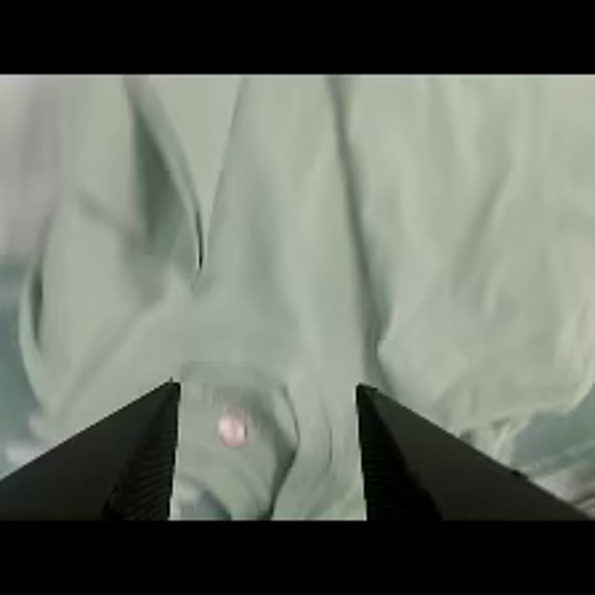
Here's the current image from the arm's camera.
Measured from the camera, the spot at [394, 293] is 42.7cm away.
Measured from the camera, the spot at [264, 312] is 37.7cm away.
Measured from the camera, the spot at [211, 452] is 38.5cm away.
